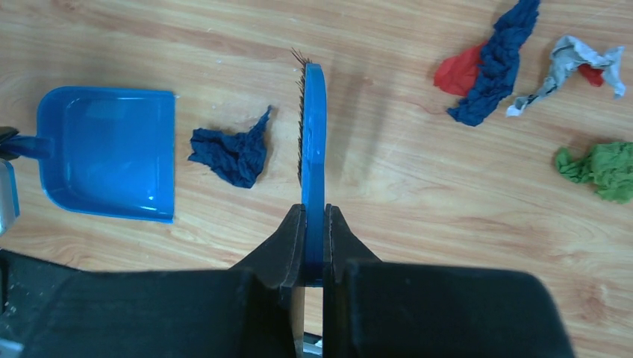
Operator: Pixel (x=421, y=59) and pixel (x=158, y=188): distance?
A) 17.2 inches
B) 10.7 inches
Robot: B)
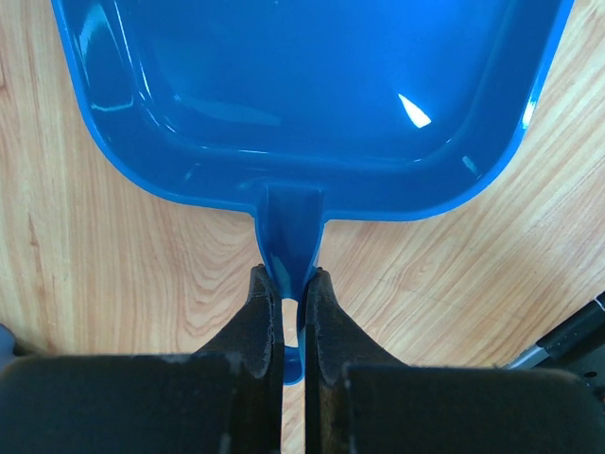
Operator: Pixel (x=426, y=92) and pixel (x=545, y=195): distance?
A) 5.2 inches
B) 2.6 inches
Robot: B)
